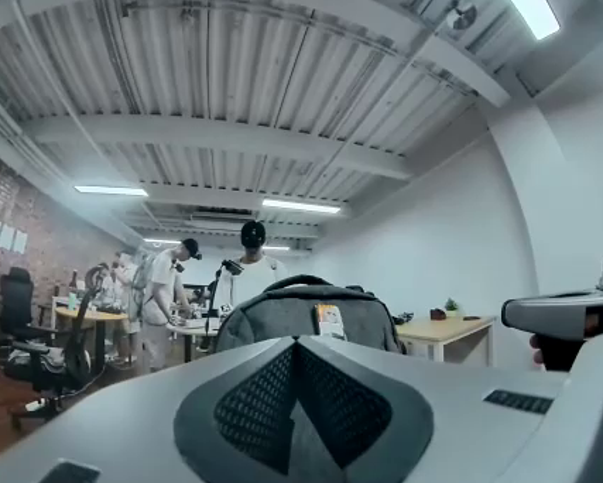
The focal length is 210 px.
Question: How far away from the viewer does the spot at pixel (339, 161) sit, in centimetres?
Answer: 248.9

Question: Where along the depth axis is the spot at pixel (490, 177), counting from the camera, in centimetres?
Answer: 179.2

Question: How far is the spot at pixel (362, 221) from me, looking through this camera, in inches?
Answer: 157.4

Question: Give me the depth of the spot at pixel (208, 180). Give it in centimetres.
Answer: 331.1

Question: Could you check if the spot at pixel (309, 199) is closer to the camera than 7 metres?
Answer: Yes

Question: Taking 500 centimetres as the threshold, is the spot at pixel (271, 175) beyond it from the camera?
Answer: No

